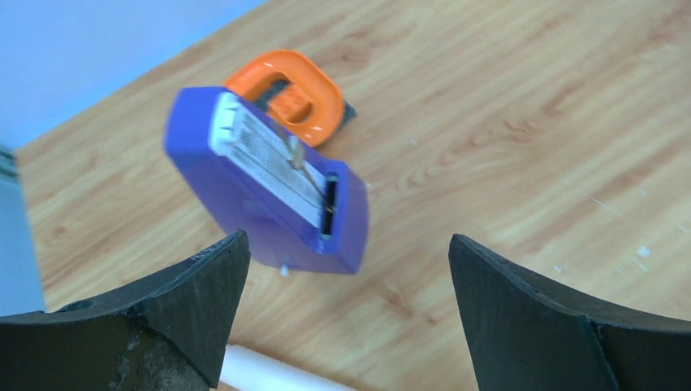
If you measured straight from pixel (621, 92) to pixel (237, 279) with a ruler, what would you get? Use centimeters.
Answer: about 39.4 cm
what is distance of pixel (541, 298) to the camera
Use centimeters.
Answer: about 8.2 cm
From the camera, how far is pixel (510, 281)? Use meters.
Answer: about 0.094 m
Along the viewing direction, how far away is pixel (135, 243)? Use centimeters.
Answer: about 37.9 cm
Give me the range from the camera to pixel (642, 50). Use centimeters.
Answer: about 35.2 cm
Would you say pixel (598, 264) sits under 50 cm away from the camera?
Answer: yes
